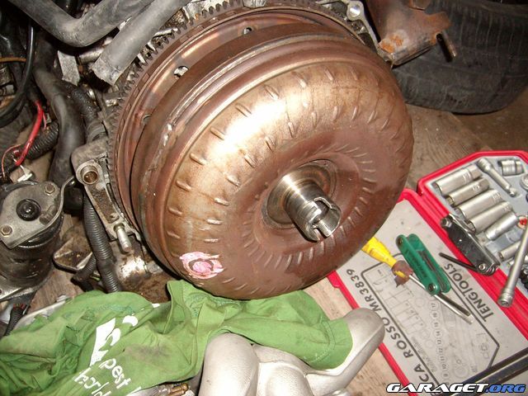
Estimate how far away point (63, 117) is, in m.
0.537
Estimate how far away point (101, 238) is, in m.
0.584
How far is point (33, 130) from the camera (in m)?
0.554
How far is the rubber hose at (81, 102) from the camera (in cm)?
53.0
